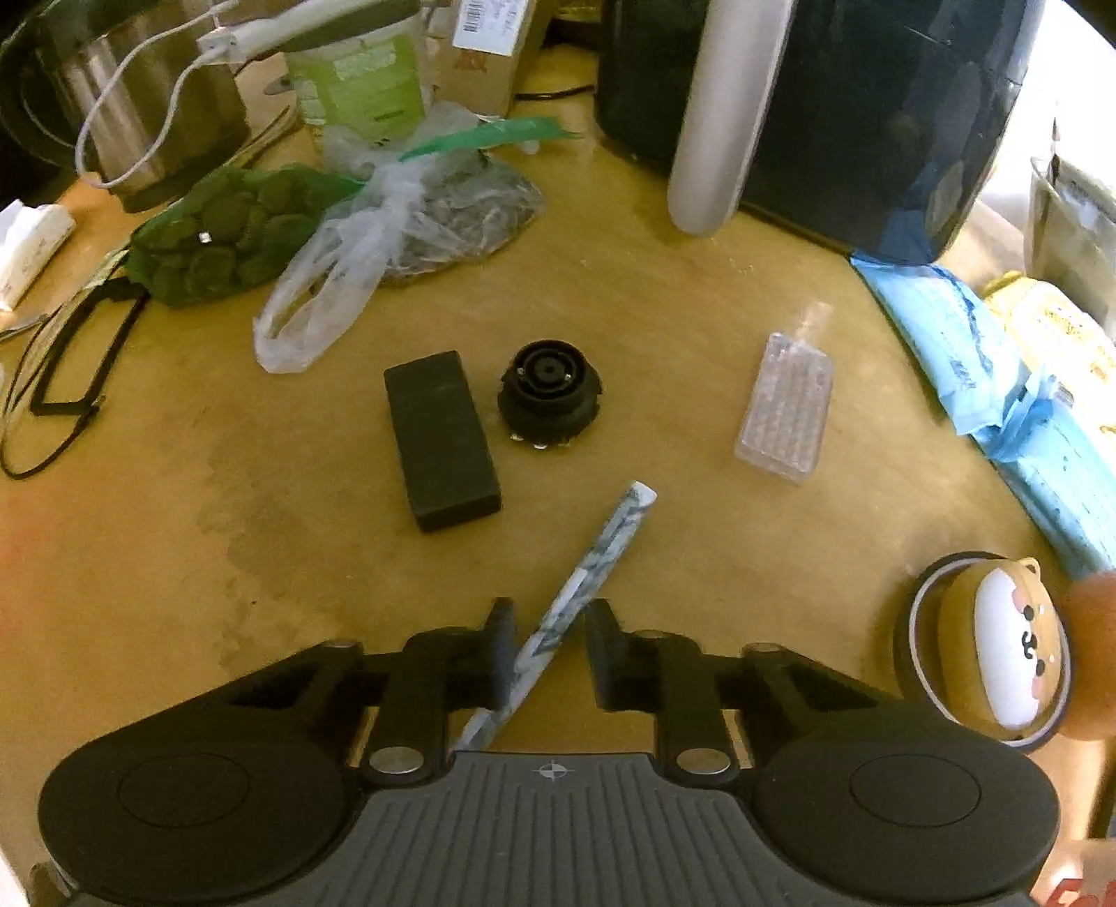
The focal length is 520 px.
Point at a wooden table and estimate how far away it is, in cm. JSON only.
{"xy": [698, 293], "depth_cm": 23.4}
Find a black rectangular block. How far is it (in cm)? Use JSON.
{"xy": [440, 440], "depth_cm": 18.4}
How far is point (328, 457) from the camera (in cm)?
19.9
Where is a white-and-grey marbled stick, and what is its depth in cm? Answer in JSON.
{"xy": [592, 571], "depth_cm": 16.4}
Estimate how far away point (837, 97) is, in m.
0.168
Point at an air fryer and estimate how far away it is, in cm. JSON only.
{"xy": [872, 105], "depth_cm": 16.2}
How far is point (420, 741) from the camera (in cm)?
6.0
